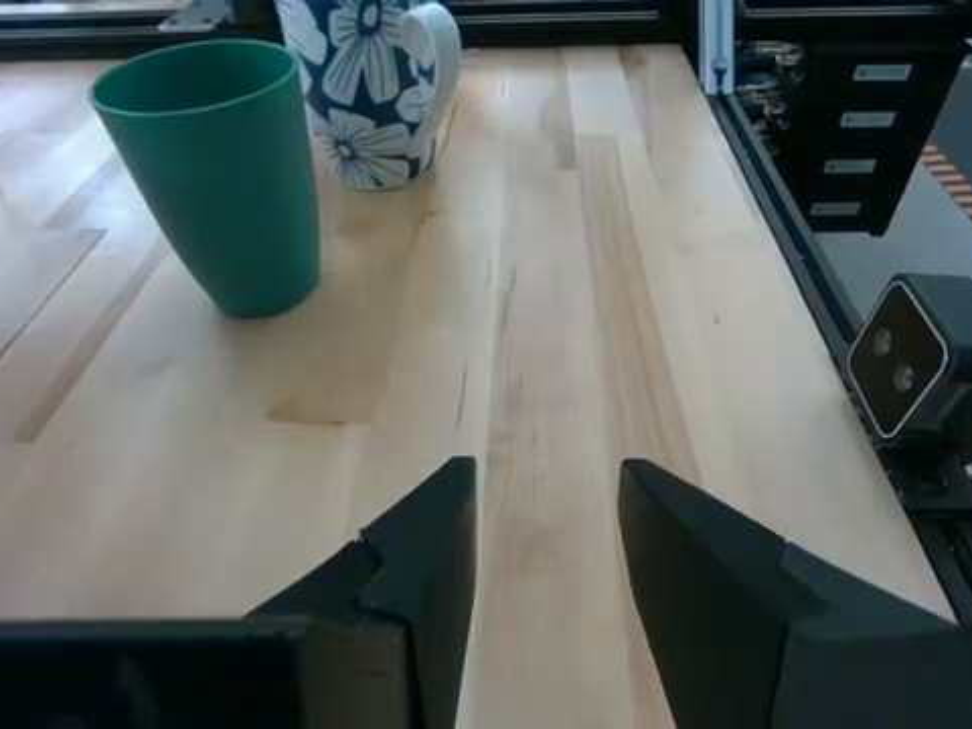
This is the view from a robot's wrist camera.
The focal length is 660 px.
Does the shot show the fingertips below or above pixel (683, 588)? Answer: above
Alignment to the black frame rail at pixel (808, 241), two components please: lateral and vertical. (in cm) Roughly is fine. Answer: right 15 centimetres, then up 0 centimetres
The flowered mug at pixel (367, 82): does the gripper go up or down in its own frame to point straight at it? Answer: up
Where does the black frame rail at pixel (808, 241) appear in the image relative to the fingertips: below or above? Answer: above
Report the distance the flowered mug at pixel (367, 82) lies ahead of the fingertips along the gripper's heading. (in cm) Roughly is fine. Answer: about 27 centimetres
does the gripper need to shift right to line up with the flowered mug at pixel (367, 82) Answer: no
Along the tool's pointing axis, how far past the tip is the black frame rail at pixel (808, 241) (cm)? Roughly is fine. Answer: about 24 centimetres
